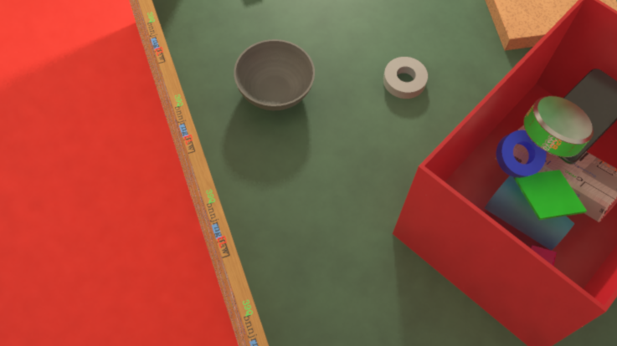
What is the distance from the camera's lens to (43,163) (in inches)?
82.73

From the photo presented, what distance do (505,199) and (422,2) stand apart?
1.406 ft

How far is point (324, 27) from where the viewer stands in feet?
3.90

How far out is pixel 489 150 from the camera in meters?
1.08

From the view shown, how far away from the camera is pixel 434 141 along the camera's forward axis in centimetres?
109.1

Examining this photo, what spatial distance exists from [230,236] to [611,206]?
531 mm

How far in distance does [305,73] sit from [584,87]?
425 mm

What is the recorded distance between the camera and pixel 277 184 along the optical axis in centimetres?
104.7

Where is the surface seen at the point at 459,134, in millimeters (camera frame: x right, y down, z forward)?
(193, -49, 872)

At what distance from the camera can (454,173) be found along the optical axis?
1062 mm

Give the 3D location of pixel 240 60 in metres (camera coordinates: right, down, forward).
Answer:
(-0.110, -0.182, 1.094)

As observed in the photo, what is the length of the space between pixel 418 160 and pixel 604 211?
278 mm

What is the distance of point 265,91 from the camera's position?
1.12 meters

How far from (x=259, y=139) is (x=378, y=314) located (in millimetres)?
333

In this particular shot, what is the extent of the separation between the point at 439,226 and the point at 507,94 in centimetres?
22.9

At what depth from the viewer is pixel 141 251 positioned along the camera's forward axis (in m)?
1.98

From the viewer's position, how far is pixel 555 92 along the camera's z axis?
1126mm

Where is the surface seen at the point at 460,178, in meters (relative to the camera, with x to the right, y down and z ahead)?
(0.237, 0.008, 1.059)
